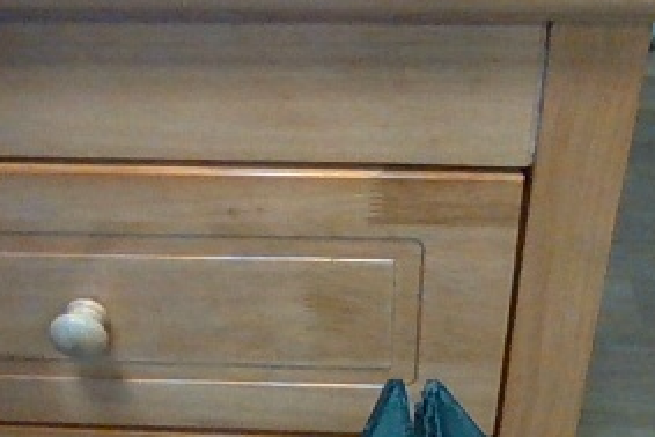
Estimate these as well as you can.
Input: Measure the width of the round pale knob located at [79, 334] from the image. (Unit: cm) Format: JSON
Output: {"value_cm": 2.4}
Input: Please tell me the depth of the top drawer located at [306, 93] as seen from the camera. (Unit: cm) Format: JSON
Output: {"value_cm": 35.0}
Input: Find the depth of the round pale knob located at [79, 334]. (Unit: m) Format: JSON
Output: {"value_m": 0.390}
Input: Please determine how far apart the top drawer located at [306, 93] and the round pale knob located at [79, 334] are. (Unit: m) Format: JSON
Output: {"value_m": 0.143}
